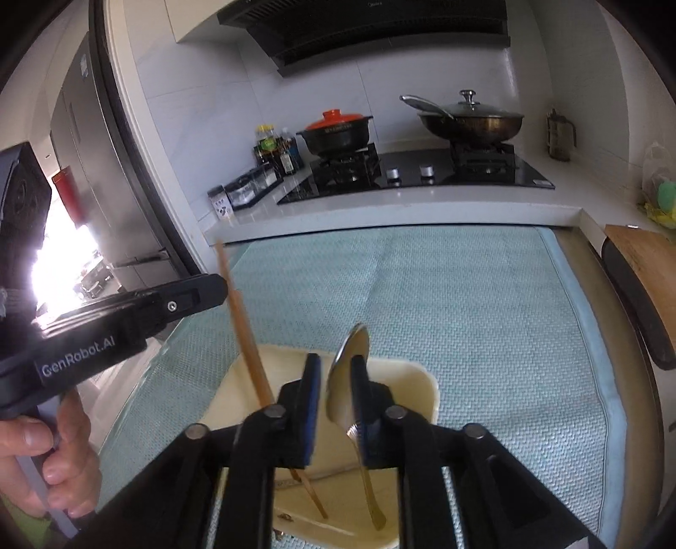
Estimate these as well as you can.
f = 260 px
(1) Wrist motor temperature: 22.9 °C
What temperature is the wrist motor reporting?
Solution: The wrist motor is reporting 22.9 °C.
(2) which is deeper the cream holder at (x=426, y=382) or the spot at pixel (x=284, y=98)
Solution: spot at pixel (x=284, y=98)
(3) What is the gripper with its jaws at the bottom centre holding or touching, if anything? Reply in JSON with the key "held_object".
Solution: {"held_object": "metal spoon"}
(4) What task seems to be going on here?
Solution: Sorting or moving kitchen utensils
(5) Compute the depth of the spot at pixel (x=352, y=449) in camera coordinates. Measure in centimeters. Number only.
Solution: 23.2
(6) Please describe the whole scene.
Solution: This is a kitchen with a pale container on a light blue-green woven mat in the foreground, and some utensils in the container. Behind it, a pot with an orange lid and a wok with a glass lid sit on a black gas stove beneath a dark range hood. Bottles and jars stand to the left of the stove, and a person's hand is visible at the left edge beside black gripper equipment.
